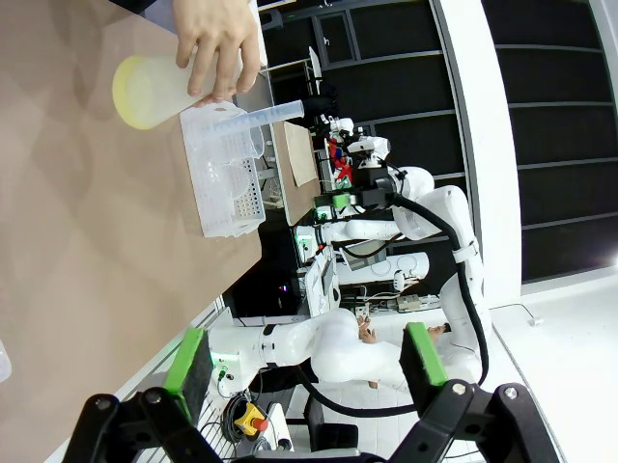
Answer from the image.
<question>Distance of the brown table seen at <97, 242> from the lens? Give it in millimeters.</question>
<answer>406 millimeters</answer>
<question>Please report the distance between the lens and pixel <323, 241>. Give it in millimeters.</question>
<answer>1999 millimeters</answer>
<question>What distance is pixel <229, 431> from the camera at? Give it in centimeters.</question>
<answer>87.2 centimeters</answer>
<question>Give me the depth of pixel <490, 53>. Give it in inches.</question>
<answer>148.5 inches</answer>
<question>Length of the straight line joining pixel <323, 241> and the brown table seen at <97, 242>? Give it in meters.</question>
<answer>1.636 meters</answer>
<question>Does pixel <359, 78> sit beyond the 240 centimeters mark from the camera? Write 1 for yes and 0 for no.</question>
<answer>1</answer>
